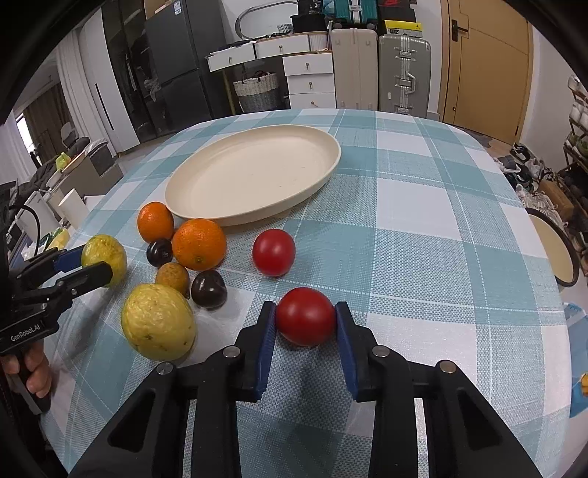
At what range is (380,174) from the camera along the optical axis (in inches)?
8.75

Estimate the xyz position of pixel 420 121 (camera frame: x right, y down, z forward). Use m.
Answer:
(0.224, -0.258, 0.337)

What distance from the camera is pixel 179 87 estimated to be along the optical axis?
1350mm

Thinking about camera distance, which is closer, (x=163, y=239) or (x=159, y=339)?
(x=159, y=339)

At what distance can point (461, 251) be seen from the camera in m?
0.149

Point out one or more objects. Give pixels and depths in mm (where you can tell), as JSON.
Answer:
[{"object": "red tomato", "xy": [305, 317], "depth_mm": 105}, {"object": "stool", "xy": [555, 250]}, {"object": "table", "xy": [423, 206], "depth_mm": 185}]

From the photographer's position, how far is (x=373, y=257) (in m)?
0.156

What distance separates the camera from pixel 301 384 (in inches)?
4.28

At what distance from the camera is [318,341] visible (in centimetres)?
10.7

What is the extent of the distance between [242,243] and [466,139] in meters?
0.410

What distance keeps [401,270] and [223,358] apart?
12.5cm

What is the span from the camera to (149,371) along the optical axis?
4.52 inches

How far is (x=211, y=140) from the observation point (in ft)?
1.184

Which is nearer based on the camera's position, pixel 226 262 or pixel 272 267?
pixel 272 267

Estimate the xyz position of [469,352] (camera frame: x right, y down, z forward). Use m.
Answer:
(0.101, 0.060, 0.102)

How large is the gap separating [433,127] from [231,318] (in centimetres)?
43.7

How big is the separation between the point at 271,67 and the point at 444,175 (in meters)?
2.013

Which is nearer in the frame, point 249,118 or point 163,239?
point 163,239
